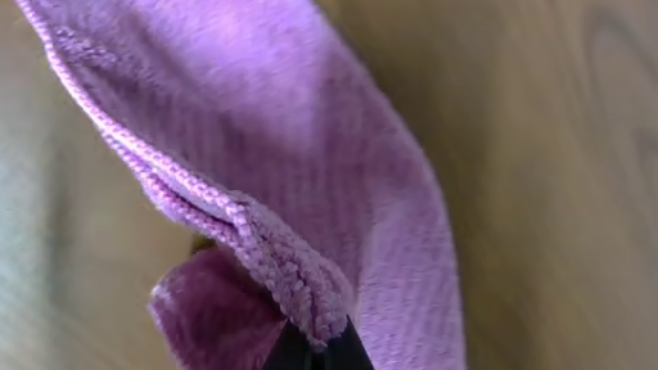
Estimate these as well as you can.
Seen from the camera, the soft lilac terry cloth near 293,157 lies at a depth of 0.185 m.
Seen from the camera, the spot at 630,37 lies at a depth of 0.299 m.
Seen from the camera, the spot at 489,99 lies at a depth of 0.243 m.
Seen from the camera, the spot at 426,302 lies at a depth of 0.211 m.
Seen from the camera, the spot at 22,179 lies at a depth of 0.145 m.
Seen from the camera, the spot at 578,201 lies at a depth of 0.289 m.
